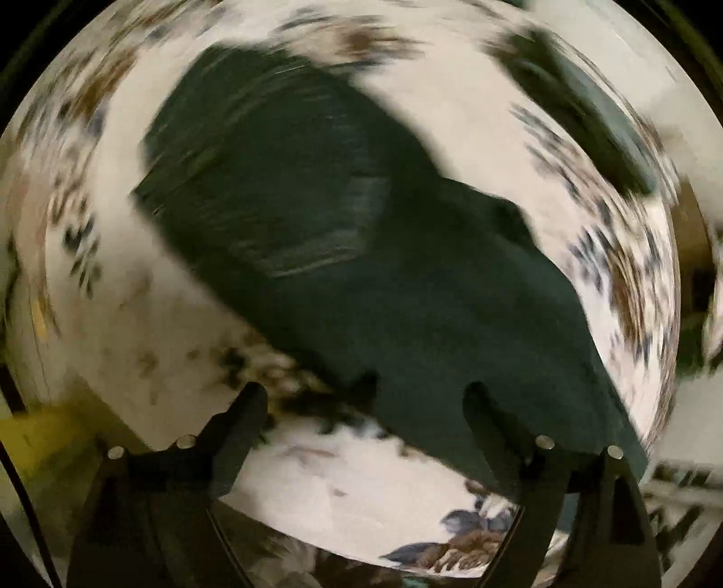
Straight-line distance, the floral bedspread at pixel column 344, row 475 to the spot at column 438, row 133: 295 millimeters.
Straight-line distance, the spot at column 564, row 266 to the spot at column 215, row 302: 314 millimeters.
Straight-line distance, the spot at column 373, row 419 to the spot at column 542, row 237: 230 millimeters.
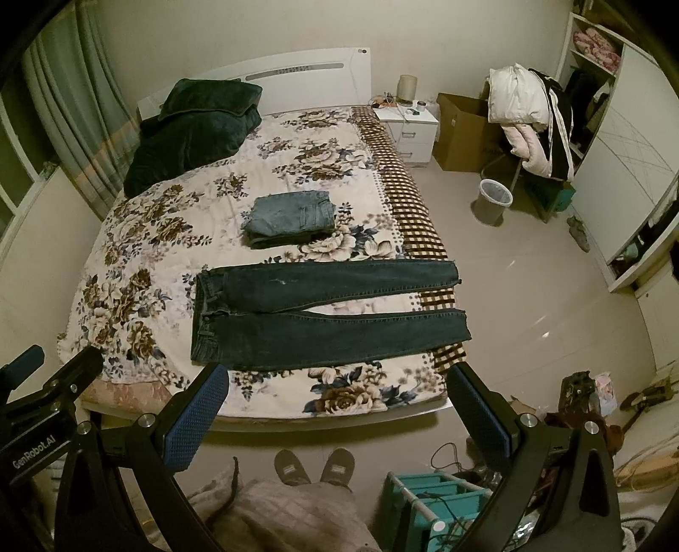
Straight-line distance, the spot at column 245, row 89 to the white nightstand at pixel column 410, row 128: 1063 millimeters.
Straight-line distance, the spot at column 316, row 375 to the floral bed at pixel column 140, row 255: 867 millimeters.
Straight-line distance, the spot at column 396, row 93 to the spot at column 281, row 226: 1482 millimeters.
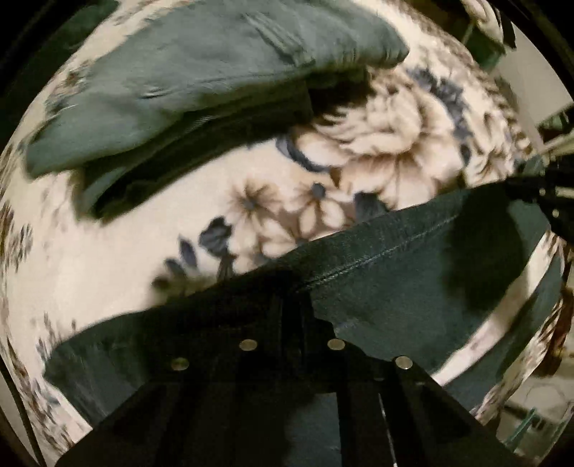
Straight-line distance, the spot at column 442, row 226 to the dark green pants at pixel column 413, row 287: 70 millimeters.
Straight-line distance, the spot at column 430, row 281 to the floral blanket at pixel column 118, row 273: 349 millimeters.
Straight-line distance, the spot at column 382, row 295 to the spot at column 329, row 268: 59 millimeters.
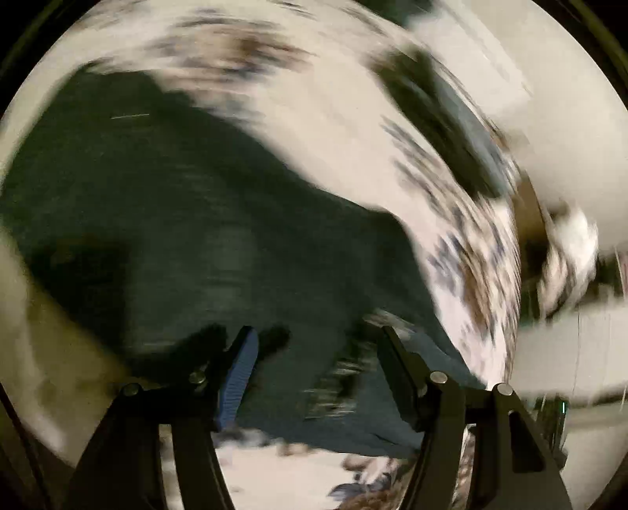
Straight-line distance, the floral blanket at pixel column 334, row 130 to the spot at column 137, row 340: 240 millimeters.
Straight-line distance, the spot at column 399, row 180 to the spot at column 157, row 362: 287 millimeters.
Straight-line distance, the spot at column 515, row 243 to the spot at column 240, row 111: 781 millimeters.
